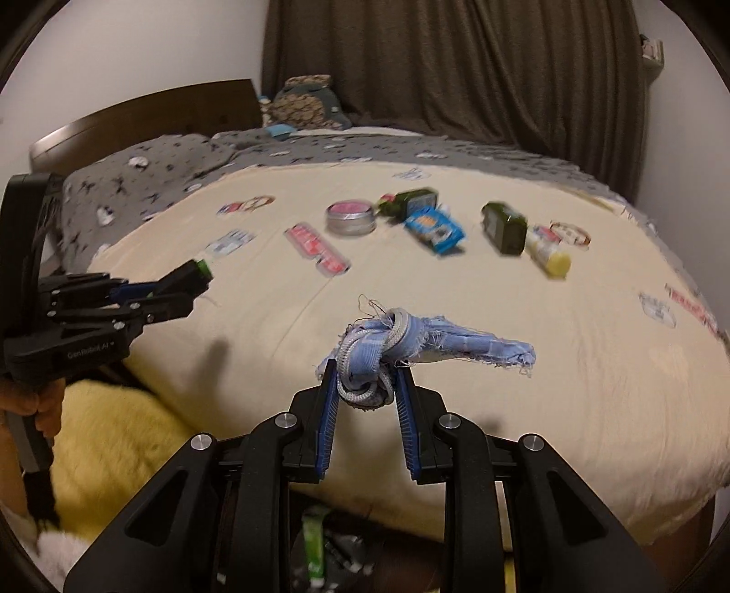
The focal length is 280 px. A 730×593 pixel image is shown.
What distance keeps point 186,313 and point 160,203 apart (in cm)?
73.3

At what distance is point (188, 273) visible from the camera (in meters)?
0.176

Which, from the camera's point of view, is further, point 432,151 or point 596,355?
point 432,151

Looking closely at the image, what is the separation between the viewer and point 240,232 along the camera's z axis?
391mm

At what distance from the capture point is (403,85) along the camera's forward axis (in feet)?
4.247

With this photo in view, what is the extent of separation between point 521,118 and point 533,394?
1.576 metres

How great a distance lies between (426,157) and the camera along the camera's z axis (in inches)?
29.02

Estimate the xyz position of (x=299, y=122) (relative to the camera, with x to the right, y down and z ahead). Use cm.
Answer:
(-41.6, -113.9, 151.9)

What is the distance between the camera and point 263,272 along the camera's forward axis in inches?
11.76

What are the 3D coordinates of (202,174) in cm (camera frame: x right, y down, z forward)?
(-60.3, -46.7, 84.3)

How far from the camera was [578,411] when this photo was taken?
5.78 inches

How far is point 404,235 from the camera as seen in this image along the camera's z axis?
353 mm

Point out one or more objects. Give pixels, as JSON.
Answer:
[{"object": "bedspread", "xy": [593, 426]}, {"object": "yellow fluffy rug", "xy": [114, 447]}]

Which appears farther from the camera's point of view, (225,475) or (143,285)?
(143,285)

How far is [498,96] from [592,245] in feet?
4.374

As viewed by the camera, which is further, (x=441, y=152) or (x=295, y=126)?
(x=295, y=126)

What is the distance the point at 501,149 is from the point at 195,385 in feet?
4.527

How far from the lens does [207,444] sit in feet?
0.199
